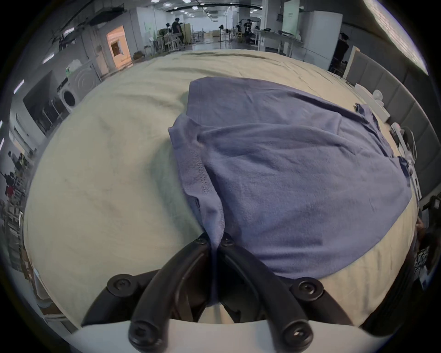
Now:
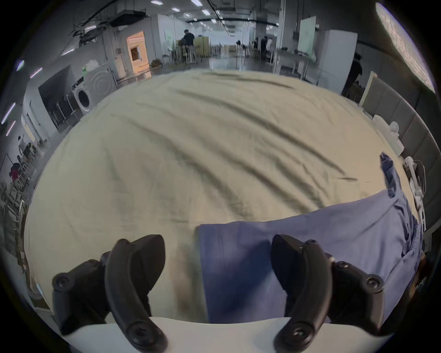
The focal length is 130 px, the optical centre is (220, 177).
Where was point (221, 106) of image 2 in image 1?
[196, 72]
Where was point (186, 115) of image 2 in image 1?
[166, 81]
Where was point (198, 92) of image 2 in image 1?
[177, 66]
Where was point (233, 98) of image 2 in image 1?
[207, 66]
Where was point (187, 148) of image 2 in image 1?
[166, 98]
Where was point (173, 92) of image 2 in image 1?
[155, 70]
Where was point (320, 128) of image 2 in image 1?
[286, 82]
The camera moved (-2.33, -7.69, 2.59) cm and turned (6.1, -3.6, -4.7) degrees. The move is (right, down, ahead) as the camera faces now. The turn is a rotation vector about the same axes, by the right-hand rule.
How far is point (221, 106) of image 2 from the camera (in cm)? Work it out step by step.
Same point in image 1: (196, 72)
Lens distortion: too large to triangulate
Estimated depth ≈ 23.4 cm
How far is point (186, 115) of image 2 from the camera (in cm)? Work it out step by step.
Same point in image 1: (166, 81)
Lens distortion: too large to triangulate
Estimated depth ≈ 22.2 cm
